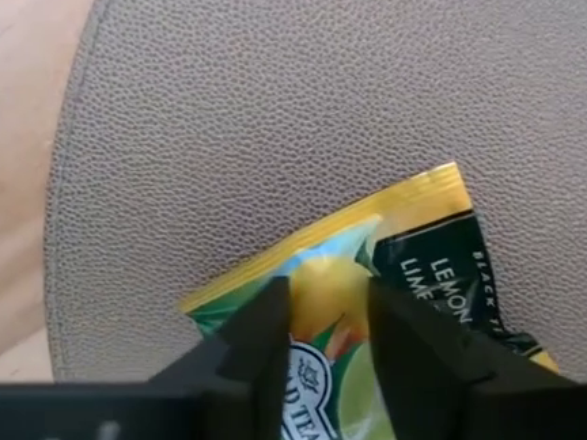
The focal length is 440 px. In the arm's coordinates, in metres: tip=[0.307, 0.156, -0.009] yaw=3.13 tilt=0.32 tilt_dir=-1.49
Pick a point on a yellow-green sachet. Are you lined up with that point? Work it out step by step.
Yellow-green sachet: at (434, 257)
Spot straight below the gripper: (331, 299)
Error right in the image ≈ 0.024 m
Error up in the image ≈ 0.011 m
Image right, in the arm's axes = (cos(yaw), sin(yaw)) = (cos(3.13), sin(3.13)) = (-1.000, 0.012)
Image up, in the arm's axes = (-sin(yaw), cos(yaw)) = (-0.012, -1.000)
Move = error right × image right + error up × image up = 0.024 × (-1.000, 0.012) + 0.011 × (-0.012, -1.000) = (-0.024, -0.011) m
Target = tip + move = (0.307, 0.156) + (-0.024, -0.011) = (0.283, 0.145) m
Length of the move = √((-0.024)² + (-0.011)²) = 0.026 m
Lined up (within 0.02 m)? 0.026 ≥ 0.02, so no
